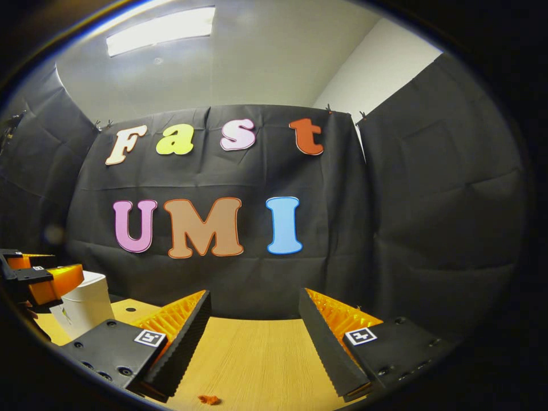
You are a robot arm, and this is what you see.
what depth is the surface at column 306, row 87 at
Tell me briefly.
In this image, the depth of the surface at column 306, row 87 is roughly 1.982 m.
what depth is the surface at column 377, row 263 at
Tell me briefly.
In this image, the depth of the surface at column 377, row 263 is roughly 0.796 m.
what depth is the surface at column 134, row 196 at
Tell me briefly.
In this image, the depth of the surface at column 134, row 196 is roughly 0.831 m.
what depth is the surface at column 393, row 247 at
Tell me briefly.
In this image, the depth of the surface at column 393, row 247 is roughly 0.729 m.
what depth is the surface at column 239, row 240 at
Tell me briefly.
In this image, the depth of the surface at column 239, row 240 is roughly 0.820 m.
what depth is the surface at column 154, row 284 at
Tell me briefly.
In this image, the depth of the surface at column 154, row 284 is roughly 0.719 m.
